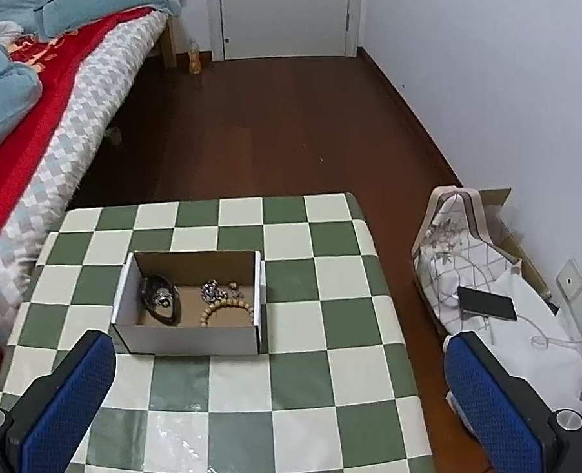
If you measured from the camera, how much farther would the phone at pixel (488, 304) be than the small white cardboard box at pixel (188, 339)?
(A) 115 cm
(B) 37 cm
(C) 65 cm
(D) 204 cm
B
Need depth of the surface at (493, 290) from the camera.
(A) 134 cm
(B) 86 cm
B
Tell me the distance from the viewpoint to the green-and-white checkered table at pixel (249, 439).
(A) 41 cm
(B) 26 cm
A
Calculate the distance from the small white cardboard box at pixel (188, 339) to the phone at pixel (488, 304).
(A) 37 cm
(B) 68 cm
B
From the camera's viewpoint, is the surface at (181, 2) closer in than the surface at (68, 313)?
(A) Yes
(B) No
B
